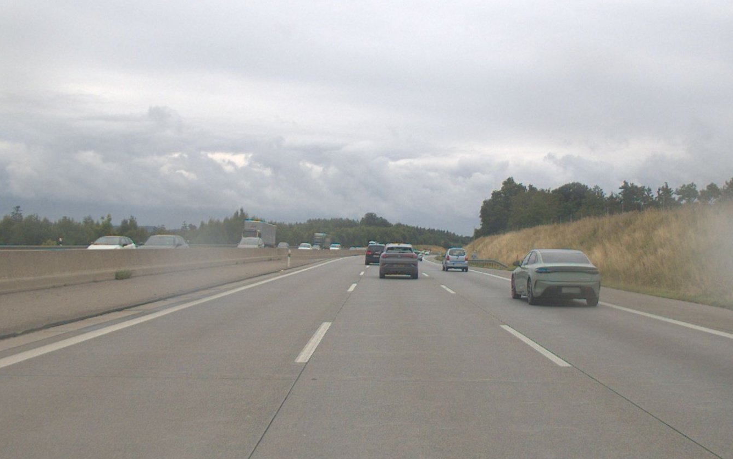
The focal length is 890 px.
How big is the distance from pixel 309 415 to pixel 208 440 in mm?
1228

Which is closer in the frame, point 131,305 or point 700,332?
point 700,332

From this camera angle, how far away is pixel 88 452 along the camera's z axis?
653cm

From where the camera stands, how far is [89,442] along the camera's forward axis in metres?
6.87

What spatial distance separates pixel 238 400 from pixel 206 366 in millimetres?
2468

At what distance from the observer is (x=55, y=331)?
15.3 meters

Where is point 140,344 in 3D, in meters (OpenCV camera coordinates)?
(-3.39, 1.64, 13.42)

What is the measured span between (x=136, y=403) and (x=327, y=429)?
2.16 metres

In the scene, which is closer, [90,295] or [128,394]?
[128,394]

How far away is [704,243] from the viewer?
40901mm

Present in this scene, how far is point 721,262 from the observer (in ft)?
118

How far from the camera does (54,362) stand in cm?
1116

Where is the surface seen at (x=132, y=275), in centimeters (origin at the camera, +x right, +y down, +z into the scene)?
(-753, 141, 2872)

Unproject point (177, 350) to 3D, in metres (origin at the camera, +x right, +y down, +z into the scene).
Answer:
(-2.69, 1.64, 12.66)

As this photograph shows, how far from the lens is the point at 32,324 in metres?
15.9

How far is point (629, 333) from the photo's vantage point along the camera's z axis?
1569 cm

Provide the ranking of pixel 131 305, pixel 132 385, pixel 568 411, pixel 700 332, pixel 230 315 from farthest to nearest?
pixel 131 305 > pixel 230 315 > pixel 700 332 > pixel 132 385 > pixel 568 411

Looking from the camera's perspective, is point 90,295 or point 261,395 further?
point 90,295

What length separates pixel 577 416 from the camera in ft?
26.3

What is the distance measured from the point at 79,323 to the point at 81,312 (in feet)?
5.27

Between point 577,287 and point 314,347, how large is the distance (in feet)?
35.0

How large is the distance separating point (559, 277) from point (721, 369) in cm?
1098

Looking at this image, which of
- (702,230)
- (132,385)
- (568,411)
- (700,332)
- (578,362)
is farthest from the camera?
(702,230)
